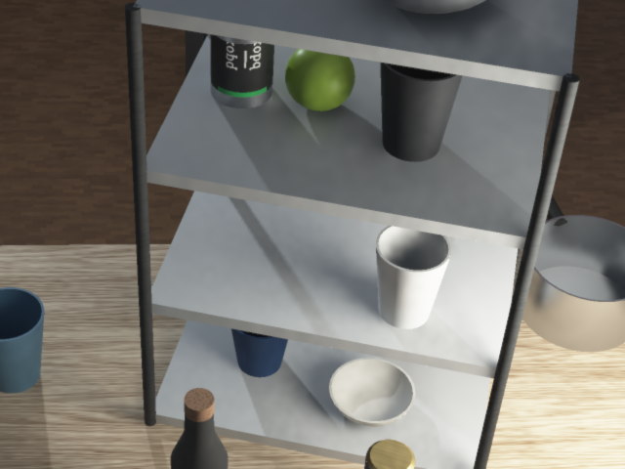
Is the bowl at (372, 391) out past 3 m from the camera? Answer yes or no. No.
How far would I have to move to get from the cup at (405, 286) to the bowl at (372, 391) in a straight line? 0.27 m.
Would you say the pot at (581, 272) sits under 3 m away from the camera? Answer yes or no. Yes.
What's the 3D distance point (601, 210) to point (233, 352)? 1.66 m.
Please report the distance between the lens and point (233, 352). 1.59 m.
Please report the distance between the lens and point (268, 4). 1.15 m.
